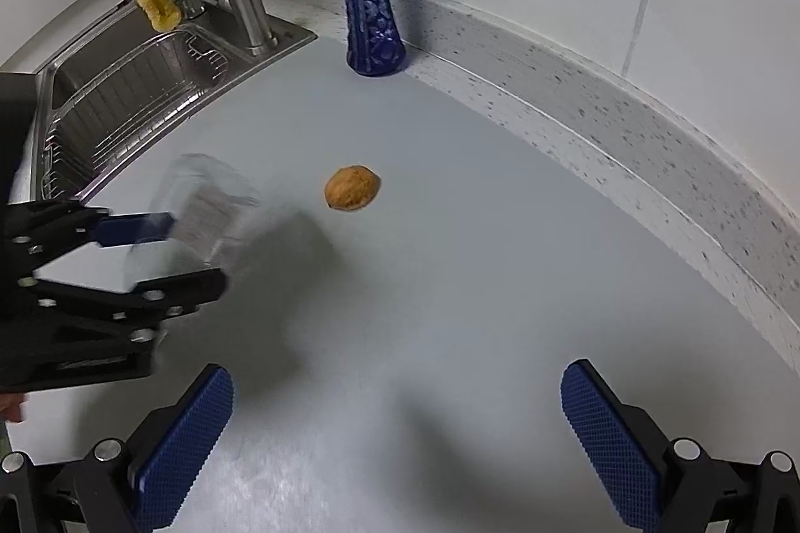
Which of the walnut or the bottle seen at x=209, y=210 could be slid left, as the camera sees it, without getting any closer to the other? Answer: the bottle
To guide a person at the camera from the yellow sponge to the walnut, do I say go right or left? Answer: right
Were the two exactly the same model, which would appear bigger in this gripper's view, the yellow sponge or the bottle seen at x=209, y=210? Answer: the bottle
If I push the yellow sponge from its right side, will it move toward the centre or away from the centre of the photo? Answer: away from the centre
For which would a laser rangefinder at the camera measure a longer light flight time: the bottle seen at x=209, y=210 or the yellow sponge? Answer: the yellow sponge
